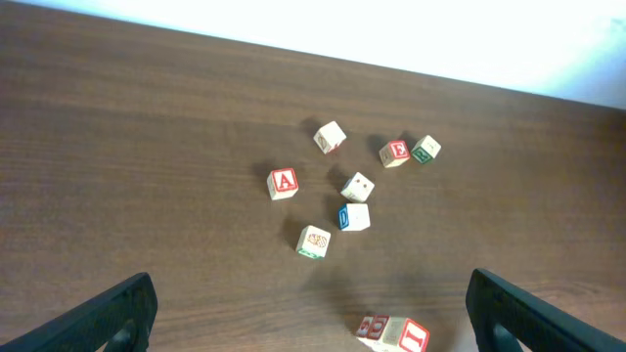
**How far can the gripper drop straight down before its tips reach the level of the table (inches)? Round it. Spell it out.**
Twelve inches

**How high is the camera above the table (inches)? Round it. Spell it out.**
Sixteen inches

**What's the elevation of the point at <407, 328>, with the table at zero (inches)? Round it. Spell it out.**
Four inches

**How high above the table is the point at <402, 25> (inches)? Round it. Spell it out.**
Four inches

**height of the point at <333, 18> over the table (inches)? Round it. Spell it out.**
Three inches

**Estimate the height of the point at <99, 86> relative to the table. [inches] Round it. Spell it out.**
Zero inches

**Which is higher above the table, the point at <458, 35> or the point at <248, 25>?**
The point at <458, 35>

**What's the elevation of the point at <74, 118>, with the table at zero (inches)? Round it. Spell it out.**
Zero inches

